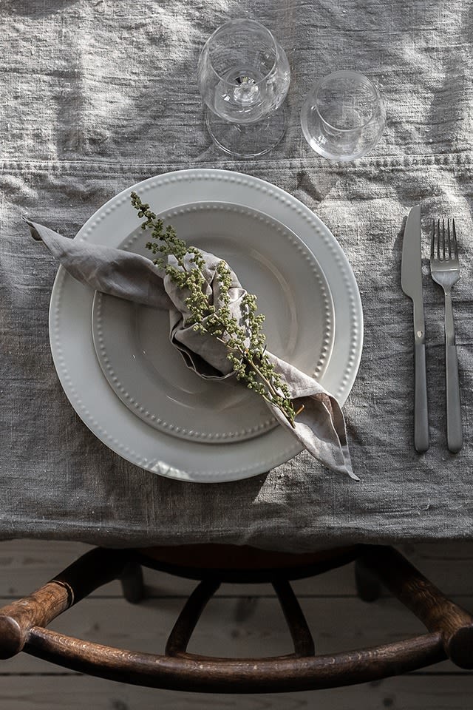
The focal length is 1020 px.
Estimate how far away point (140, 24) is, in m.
0.974
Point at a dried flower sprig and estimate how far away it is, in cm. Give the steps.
Pixel: (217, 314)
Edge pixels: (133, 192), (295, 416)
Apparent size = √((295 − 133)² + (416 − 192)²) = 276 px
Real size ≈ 22.4 cm
Depth = focal length × real size ÷ apparent size = 1020 × 22.4 ÷ 276 = 82.8 cm
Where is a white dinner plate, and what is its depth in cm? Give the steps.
Pixel: (98, 387)
Edge pixels: (114, 450), (287, 194)
Apparent size = √((287 − 114)² + (450 − 194)²) = 309 px
Real size ≈ 26.6 cm
Depth = focal length × real size ÷ apparent size = 1020 × 26.6 ÷ 309 = 87.8 cm
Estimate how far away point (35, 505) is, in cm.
90.7
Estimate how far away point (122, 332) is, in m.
0.880
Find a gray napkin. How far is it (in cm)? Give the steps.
Pixel: (203, 347)
Edge pixels: (29, 222), (357, 477)
Apparent size = √((357 − 29)² + (477 − 222)²) = 415 px
Real size ≈ 34.8 cm
Depth = focal length × real size ÷ apparent size = 1020 × 34.8 ÷ 415 = 85.5 cm
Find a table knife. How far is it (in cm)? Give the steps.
Pixel: (418, 325)
Edge pixels: (412, 209), (420, 451)
Apparent size = √((420 − 412)² + (451 − 209)²) = 242 px
Real size ≈ 21.9 cm
Depth = focal length × real size ÷ apparent size = 1020 × 21.9 ÷ 242 = 92.3 cm
